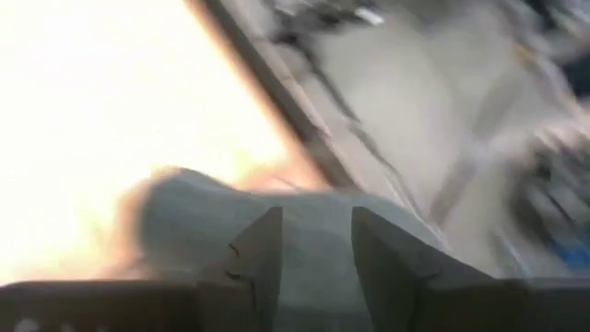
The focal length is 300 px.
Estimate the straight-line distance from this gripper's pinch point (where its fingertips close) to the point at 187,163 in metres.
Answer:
0.166

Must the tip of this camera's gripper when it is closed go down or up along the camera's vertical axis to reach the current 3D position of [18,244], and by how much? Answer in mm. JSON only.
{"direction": "down", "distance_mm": 28}

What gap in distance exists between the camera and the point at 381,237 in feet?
0.264

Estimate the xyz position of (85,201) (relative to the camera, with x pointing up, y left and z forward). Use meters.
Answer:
(-0.023, 0.140, 0.201)

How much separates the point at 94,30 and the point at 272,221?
23.8 cm

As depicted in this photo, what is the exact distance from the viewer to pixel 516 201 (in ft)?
7.999

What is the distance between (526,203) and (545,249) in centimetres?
41.0

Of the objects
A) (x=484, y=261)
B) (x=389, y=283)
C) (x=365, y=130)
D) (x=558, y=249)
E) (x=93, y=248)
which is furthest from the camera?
(x=558, y=249)

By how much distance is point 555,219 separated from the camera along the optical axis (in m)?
2.194

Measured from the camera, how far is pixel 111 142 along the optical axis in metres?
0.218

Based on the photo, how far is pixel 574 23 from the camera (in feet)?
10.503

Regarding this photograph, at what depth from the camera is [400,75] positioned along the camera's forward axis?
2027 mm

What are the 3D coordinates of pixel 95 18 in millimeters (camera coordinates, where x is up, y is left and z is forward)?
(117, 154, 232)

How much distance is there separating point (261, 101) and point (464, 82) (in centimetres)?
271.5

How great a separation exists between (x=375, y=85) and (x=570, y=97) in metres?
3.303

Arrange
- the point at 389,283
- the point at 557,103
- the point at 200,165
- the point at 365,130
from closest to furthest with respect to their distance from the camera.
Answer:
the point at 389,283 < the point at 200,165 < the point at 365,130 < the point at 557,103

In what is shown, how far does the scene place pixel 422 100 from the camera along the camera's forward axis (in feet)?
6.878

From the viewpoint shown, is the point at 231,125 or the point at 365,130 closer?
the point at 231,125

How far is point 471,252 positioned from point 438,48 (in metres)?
1.577

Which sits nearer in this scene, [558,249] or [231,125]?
[231,125]

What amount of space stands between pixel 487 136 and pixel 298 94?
2.710 meters

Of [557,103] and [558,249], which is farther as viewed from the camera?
[557,103]

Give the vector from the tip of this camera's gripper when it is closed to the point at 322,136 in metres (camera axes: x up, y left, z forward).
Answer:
(0.051, -0.020, 0.198)

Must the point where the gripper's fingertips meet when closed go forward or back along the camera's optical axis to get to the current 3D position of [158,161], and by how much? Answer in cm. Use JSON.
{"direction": "forward", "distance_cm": 12.2}

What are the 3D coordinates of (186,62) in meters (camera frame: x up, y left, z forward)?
(0.093, 0.093, 0.263)

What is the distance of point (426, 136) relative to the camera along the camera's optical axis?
2.010m

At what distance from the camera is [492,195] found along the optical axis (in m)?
2.289
